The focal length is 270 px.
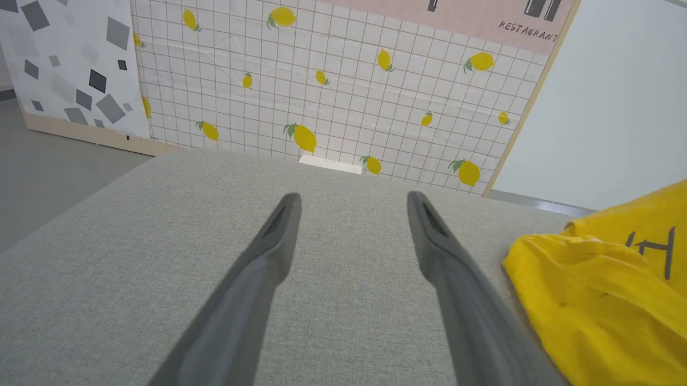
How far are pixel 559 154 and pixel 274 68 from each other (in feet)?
3.761

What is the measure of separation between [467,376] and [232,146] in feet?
3.391

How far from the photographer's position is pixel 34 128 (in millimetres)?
1020

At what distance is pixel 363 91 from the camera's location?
849 mm

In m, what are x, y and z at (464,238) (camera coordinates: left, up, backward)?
(-0.149, -0.056, -0.339)

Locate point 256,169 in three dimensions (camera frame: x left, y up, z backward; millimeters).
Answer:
(133, 36, -414)

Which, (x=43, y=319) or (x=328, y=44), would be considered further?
(x=328, y=44)

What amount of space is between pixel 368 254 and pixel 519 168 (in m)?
1.118

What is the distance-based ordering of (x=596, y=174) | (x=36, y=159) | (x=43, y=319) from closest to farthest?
(x=43, y=319) → (x=36, y=159) → (x=596, y=174)

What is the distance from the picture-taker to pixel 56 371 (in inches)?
6.45

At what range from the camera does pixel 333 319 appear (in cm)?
22.3

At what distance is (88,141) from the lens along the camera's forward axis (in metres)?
1.036

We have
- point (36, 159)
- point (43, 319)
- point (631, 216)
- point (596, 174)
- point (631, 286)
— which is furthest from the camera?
point (596, 174)

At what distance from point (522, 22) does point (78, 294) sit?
3.372ft

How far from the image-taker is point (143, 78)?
0.878 m

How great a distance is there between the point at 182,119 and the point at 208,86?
0.555 feet

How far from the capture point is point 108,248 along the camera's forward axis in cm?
25.0

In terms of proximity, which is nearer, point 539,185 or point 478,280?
point 478,280

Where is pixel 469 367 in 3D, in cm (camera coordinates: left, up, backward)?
(-3.0, -4.1, -6.5)

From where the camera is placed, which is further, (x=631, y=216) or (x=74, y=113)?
(x=74, y=113)

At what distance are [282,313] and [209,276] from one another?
0.074 m

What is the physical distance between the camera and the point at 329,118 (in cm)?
90.2

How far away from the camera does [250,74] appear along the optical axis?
84.8cm
